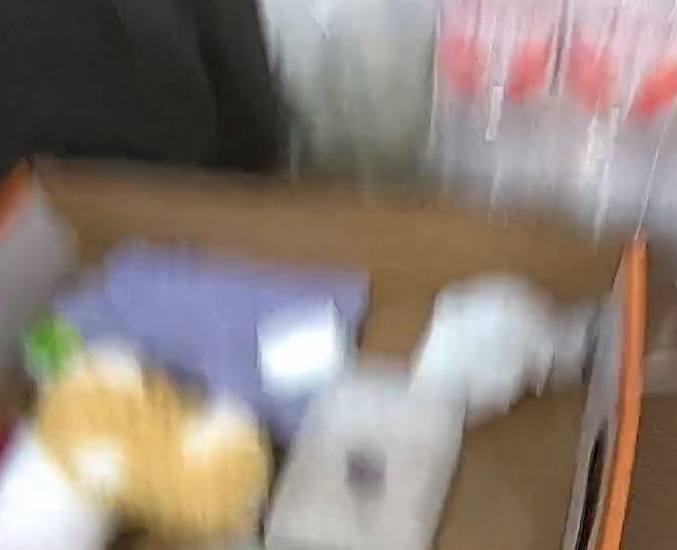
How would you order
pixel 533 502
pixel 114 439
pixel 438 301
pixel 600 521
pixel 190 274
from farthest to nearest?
pixel 190 274 → pixel 438 301 → pixel 533 502 → pixel 114 439 → pixel 600 521

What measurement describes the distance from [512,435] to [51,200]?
29.1 centimetres

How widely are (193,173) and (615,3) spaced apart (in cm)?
23.8

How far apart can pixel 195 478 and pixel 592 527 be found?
0.156 meters

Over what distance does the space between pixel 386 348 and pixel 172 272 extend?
13.0 centimetres

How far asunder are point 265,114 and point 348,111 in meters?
0.072

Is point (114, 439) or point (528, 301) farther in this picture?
point (528, 301)

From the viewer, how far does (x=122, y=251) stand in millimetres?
428

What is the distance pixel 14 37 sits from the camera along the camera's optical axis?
13.61 inches

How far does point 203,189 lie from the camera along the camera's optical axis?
380mm

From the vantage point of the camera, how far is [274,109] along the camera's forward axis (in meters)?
0.465

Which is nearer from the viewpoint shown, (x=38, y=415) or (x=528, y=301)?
(x=38, y=415)

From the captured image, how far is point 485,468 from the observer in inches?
12.63

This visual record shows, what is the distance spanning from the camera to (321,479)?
11.24 inches

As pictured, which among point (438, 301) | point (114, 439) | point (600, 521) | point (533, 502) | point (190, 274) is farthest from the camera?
point (190, 274)

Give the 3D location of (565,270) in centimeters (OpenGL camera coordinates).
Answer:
(10.6, 0.4, -33.1)

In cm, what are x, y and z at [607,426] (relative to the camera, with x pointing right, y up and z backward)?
(10.6, -5.7, -26.7)

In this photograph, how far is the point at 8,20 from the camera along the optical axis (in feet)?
1.108

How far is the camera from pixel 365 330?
383 mm

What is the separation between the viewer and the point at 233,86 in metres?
0.422

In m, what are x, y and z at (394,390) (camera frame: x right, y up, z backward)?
(0.024, -0.050, -0.312)

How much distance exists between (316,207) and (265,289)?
0.209 feet

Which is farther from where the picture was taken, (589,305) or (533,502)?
(589,305)
